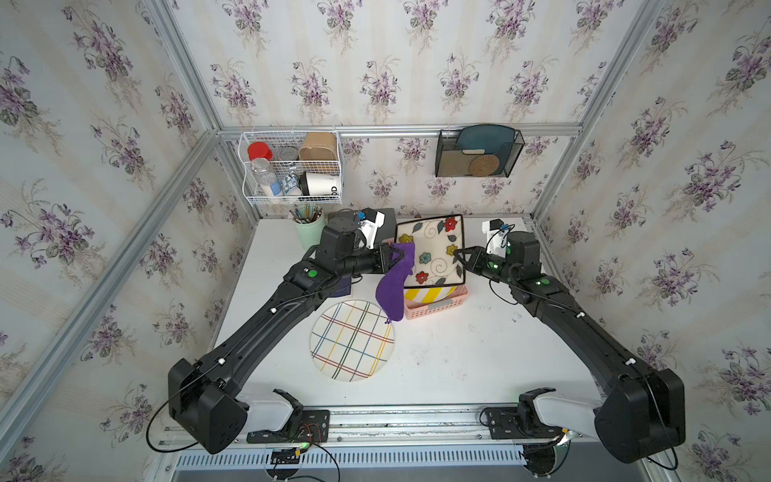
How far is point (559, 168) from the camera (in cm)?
107.7
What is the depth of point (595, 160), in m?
0.946
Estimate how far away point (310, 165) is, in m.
0.949
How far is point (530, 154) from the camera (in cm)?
106.8
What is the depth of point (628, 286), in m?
0.825
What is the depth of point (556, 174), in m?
1.100
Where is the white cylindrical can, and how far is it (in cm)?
(318, 184), 95.2 cm
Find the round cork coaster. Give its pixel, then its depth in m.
(482, 165), 0.993 m
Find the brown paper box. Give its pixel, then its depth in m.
(317, 146), 0.890 m
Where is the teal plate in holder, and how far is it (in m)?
(496, 140), 0.961 m
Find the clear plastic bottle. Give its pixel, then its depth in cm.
(260, 166), 86.8 cm
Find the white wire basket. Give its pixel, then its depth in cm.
(280, 167), 95.0 cm
